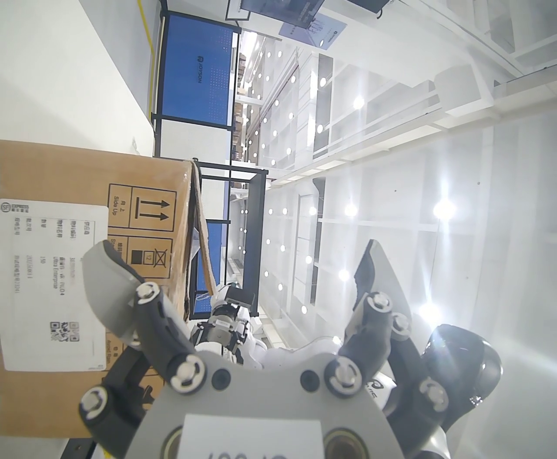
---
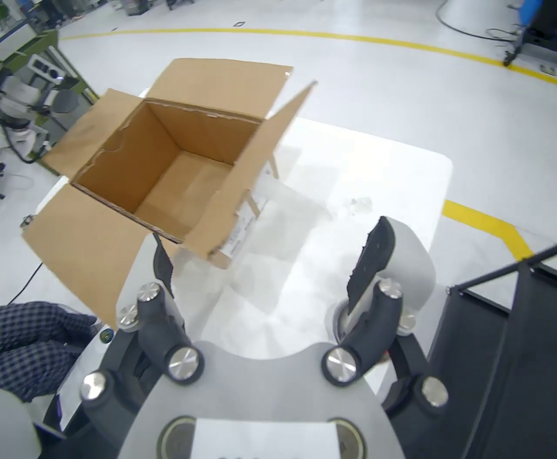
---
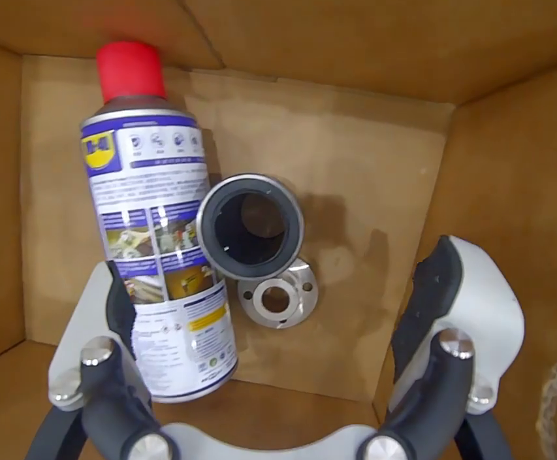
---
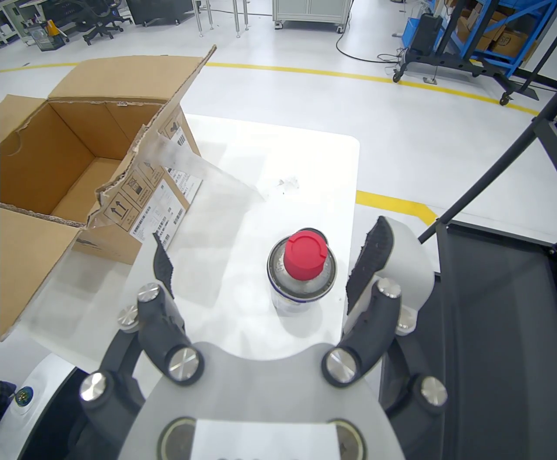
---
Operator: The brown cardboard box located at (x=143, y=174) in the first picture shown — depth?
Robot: 0.15 meters
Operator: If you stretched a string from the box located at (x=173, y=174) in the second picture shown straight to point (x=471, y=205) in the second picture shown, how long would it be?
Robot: 1.41 meters
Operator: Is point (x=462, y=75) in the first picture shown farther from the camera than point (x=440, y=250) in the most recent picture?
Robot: Yep
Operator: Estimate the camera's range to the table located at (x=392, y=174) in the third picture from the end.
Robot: 0.43 meters
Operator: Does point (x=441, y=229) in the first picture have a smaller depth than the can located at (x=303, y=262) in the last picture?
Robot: Nope
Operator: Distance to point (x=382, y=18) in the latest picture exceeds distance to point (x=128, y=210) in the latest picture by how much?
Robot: 2.83 meters
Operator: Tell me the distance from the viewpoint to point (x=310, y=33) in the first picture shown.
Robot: 2.82 meters
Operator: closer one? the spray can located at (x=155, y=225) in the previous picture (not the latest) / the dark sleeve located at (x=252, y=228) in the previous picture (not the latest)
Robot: The spray can
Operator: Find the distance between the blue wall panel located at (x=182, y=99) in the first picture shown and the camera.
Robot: 2.75 meters
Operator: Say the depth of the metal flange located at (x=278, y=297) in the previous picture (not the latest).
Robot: 0.21 meters
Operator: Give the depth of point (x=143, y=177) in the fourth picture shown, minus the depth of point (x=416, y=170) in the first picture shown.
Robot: -4.03 meters
